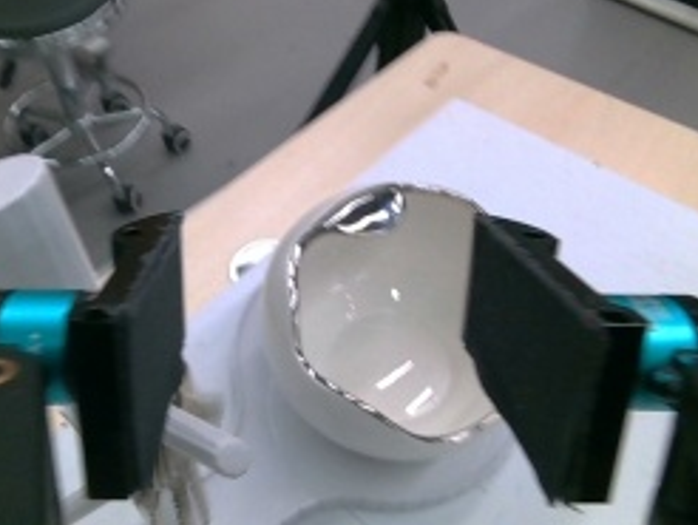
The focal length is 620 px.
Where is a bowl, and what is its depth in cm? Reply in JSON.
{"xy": [370, 273], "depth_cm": 31.9}
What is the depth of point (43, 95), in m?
1.512
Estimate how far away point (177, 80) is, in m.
1.685
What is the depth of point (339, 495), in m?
0.305
